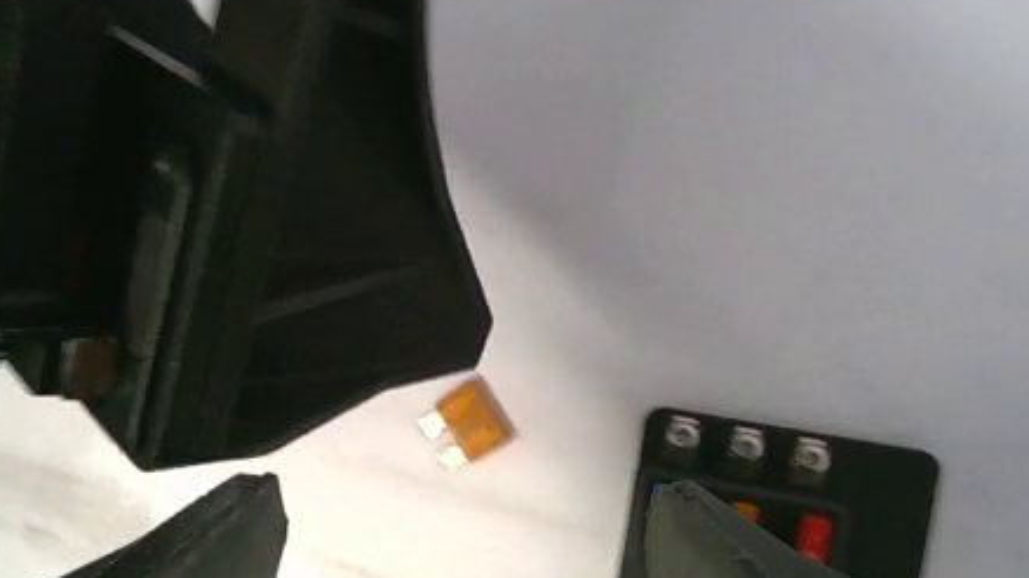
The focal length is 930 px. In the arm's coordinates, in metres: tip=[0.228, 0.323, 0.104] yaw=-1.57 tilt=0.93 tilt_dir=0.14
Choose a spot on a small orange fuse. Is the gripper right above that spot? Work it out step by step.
Small orange fuse: pixel (466, 426)
Where the gripper would land: (527, 470)
Gap right in the picture ~ -0.015 m
Gap up in the picture ~ 0.011 m
Picture right, in the arm's axes = (cos(yaw), sin(yaw)) = (cos(-1.57), sin(-1.57)) = (0.001, -1.000)
Picture up, in the arm's axes = (-sin(yaw), cos(yaw)) = (1.000, 0.001)
Move = gap right * picture right + gap up * picture up = -0.015 * (0.001, -1.000) + 0.011 * (1.000, 0.001) = (0.011, 0.015) m
New position = tip + move = (0.228, 0.323) + (0.011, 0.015) = (0.239, 0.338) m
Length of the move = sqrt(0.011**2 + 0.015**2) = 0.019 m
Lined up (within 0.02 m)? 0.019 < 0.02, so yes
